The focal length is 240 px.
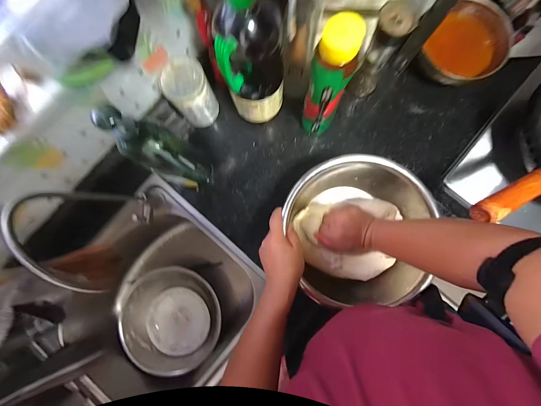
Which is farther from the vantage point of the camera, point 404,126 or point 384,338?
point 404,126

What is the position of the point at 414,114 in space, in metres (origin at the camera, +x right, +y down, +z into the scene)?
(0.323, -0.199, 0.550)

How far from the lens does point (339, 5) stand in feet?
1.486

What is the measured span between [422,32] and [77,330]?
980 millimetres

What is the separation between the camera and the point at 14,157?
1.207 feet

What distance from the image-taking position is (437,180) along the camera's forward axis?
0.532 m

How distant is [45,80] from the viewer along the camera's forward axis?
0.344m

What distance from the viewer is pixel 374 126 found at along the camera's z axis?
21.61 inches

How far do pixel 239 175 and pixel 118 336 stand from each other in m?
0.531

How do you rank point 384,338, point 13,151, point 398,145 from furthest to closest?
point 398,145 → point 13,151 → point 384,338

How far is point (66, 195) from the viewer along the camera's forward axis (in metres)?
0.504

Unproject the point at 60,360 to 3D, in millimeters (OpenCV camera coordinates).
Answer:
(-292, 219, 341)

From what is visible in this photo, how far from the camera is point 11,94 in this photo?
351 mm

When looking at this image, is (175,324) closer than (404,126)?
No

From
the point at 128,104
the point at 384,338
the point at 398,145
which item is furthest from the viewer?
the point at 398,145

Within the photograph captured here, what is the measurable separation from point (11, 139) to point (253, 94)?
1.243 feet

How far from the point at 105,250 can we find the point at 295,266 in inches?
12.76

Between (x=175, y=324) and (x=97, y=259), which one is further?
(x=175, y=324)

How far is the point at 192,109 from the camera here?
475mm

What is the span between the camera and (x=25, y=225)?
18.33 inches

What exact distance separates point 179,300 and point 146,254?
0.550ft

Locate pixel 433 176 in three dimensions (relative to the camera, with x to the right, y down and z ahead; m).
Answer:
(0.355, -0.058, 0.534)

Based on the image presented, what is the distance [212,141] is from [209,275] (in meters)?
0.399
